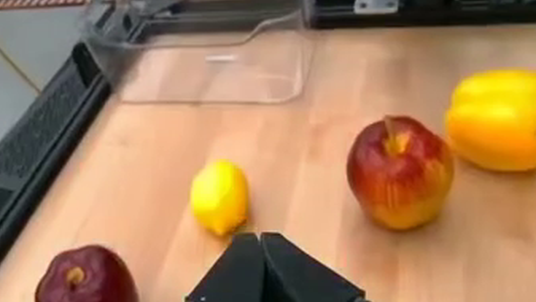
Input: If the goal is to get the apple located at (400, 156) farther from the photo's vertical midline, should I tap its right or left side?
Output: left
Input: In the camera image, which way does the gripper travel when it goes straight from the lemon over to the apple: right or left?
Output: right
